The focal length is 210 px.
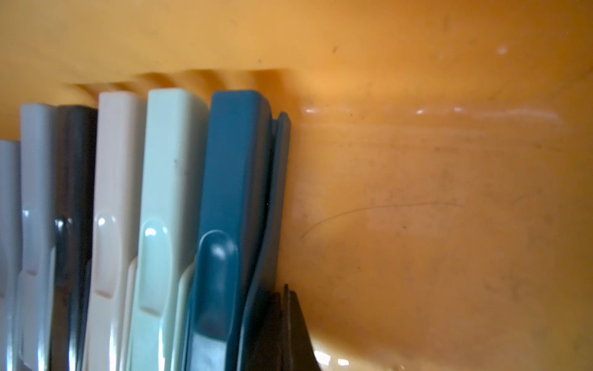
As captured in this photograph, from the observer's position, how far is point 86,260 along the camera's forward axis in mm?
96

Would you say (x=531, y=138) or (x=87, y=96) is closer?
(x=531, y=138)

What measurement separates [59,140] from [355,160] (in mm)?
133

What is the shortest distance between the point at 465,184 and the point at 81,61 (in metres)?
0.169

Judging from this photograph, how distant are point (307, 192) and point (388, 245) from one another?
42 millimetres

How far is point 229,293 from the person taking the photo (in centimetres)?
6.9

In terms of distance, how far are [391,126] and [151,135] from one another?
9.8cm

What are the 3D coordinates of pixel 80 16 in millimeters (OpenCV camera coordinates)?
(-70, -53, 70)

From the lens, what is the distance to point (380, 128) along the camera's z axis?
89 mm

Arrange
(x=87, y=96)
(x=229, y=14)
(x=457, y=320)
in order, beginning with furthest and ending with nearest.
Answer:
1. (x=87, y=96)
2. (x=457, y=320)
3. (x=229, y=14)

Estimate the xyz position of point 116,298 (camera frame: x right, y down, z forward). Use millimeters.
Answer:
(-73, 45, 87)

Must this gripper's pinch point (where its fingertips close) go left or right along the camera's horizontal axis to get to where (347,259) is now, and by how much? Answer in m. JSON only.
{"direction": "right", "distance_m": 0.026}

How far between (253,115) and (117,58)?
6.9 centimetres

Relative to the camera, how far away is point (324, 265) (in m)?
0.098

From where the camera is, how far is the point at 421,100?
0.083 meters

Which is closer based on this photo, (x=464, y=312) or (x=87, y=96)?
(x=464, y=312)

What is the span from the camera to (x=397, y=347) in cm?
9.0

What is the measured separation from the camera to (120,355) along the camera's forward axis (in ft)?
0.287

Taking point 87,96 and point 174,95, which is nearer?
point 174,95

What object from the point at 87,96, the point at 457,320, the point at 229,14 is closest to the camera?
the point at 229,14

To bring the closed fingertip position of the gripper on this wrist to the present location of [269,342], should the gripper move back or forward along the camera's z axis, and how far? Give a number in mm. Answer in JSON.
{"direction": "back", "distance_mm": 26}

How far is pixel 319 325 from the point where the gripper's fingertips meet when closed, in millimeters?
18

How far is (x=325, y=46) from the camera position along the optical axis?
0.068 metres

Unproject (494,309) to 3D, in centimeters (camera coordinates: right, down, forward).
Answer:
(8.0, 4.5, 8.0)

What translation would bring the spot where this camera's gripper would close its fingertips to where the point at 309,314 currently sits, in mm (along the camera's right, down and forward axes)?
(9, 7, 5)

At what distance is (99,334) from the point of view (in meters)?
0.090

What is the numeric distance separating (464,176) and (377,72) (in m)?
0.052
